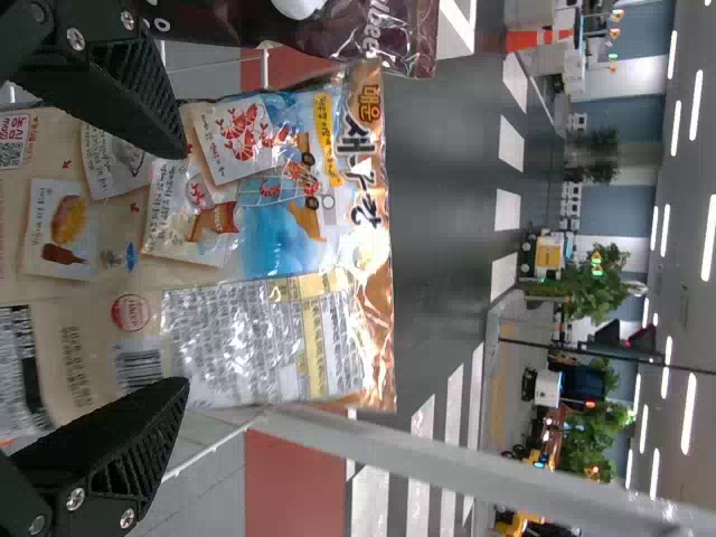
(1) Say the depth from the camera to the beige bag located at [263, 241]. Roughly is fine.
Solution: 18cm
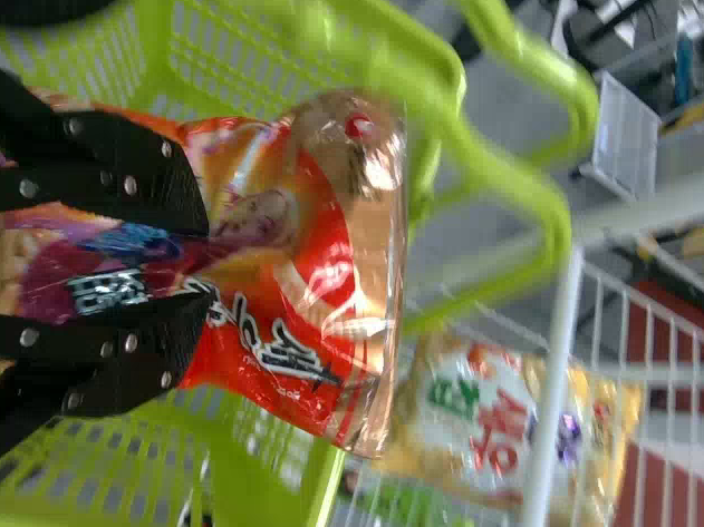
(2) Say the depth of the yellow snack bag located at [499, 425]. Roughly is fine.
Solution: 44cm
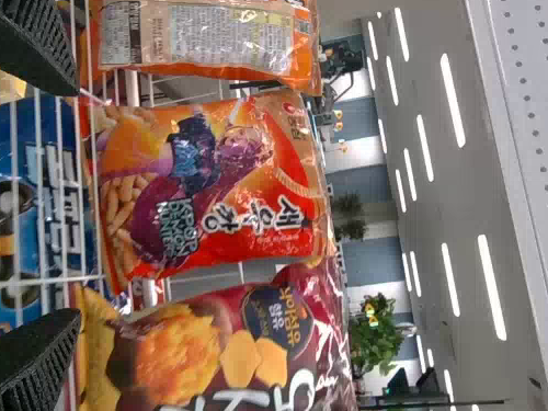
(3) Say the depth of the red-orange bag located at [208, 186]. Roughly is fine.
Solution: 37cm
